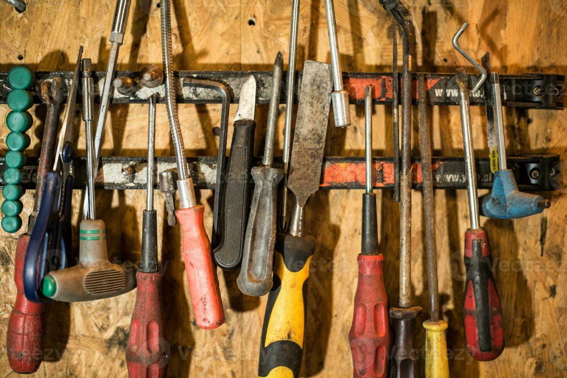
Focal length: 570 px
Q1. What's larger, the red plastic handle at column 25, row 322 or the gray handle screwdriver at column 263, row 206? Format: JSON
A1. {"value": "gray handle screwdriver"}

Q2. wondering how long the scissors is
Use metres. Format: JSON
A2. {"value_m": 0.201}

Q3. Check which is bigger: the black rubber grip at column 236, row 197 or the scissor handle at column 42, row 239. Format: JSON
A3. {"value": "black rubber grip"}

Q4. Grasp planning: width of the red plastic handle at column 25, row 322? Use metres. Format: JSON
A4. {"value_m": 0.029}

